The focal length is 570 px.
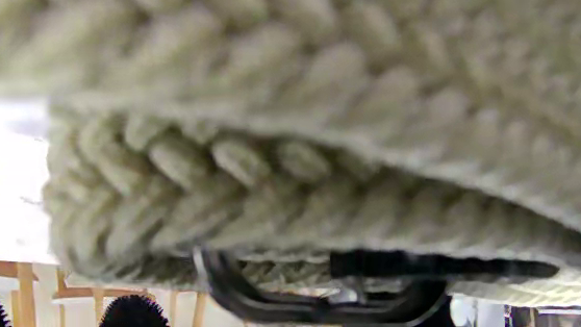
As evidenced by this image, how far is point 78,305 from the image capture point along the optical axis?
65.8 cm

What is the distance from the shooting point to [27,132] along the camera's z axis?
140mm

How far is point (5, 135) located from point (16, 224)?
156mm

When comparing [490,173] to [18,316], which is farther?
[18,316]

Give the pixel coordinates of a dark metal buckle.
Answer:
(327, 306)

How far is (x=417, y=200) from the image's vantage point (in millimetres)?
64

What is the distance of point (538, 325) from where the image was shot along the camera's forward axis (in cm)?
216.4

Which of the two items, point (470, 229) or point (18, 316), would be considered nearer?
point (470, 229)

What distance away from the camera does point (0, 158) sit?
6.39 inches

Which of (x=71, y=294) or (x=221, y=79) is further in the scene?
(x=71, y=294)

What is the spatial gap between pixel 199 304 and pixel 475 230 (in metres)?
0.792

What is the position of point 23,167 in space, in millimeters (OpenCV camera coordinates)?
(-83, 1, 173)

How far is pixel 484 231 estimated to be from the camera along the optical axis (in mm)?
66

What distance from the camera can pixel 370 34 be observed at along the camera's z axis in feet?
0.176

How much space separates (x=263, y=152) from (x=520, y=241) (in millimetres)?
32

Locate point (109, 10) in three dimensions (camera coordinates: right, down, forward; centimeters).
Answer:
(-1.5, -1.2, 4.7)

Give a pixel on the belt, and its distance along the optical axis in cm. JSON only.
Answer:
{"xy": [243, 55], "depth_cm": 5.0}

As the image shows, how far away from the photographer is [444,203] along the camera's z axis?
0.065 m
